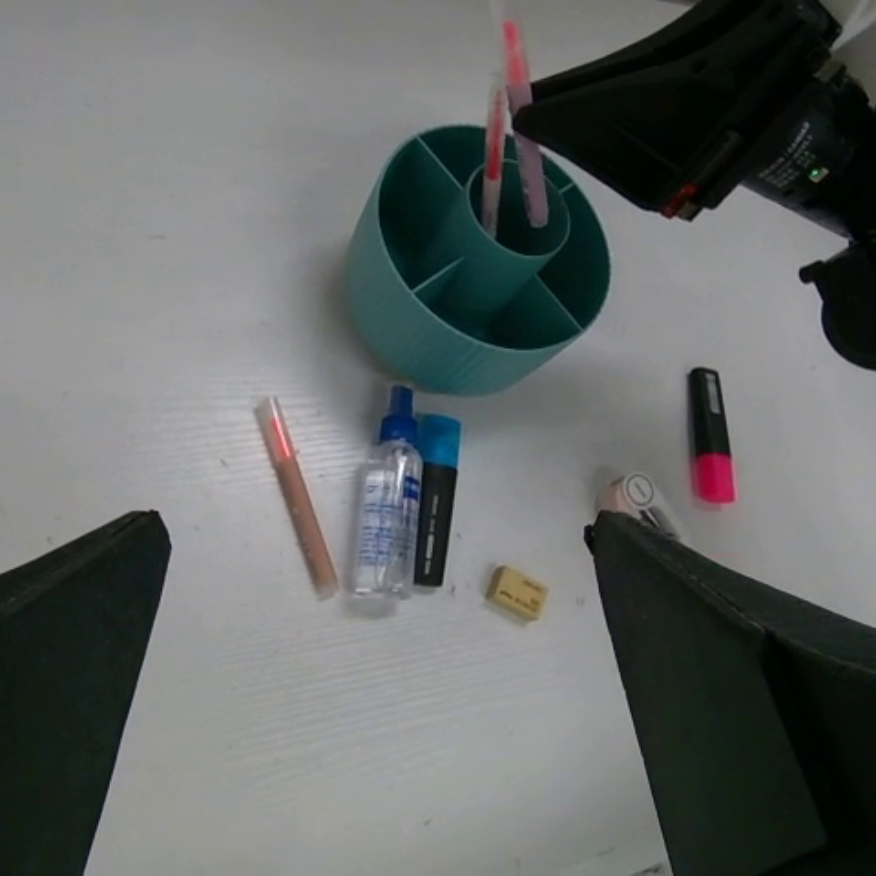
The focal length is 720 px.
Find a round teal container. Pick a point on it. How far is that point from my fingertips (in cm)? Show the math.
Where the fingertips would meet: pixel (378, 525), depth ≈ 14.9 cm
Round teal container: pixel (464, 309), depth ≈ 42.0 cm
Forward = object depth - fingertip depth = 42.0 - 14.9 = 27.1 cm
Right of the fingertips ≈ 4.0 cm
Down from the fingertips ≈ -9.8 cm
Total distance = sqrt(forward^2 + right^2 + down^2) = sqrt(27.1^2 + 4.0^2 + (-9.8)^2) = 29.1 cm
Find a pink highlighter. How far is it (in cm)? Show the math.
Position in the image: (716, 488)
Edge pixels: (709, 368), (716, 503)
Size in pixels = sqrt((716 - 709)^2 + (503 - 368)^2) = 135 px
Real size ≈ 10.4 cm
Distance = focal length * real size / size in pixels = 720 * 10.4 / 135 = 55.5 cm
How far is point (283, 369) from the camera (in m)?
0.43
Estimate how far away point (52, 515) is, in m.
0.36
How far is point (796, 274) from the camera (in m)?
0.63
